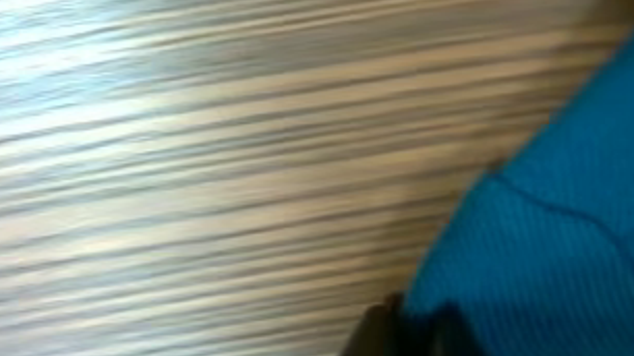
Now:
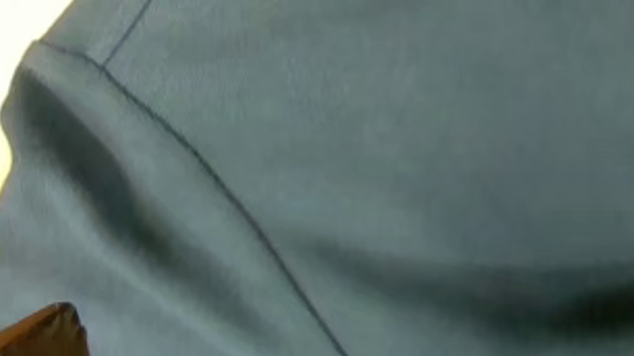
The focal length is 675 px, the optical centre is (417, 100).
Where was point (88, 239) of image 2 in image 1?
out of view
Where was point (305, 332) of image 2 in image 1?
out of view
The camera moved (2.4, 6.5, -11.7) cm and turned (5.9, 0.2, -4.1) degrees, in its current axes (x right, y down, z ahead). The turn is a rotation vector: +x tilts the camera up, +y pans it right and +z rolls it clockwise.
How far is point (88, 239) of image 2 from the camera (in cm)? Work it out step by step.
Match in image 1: out of view, so can't triangulate
Estimated depth: about 20.5 cm
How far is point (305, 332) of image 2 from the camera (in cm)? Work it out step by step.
Match in image 1: out of view, so can't triangulate
Estimated depth: about 21.1 cm
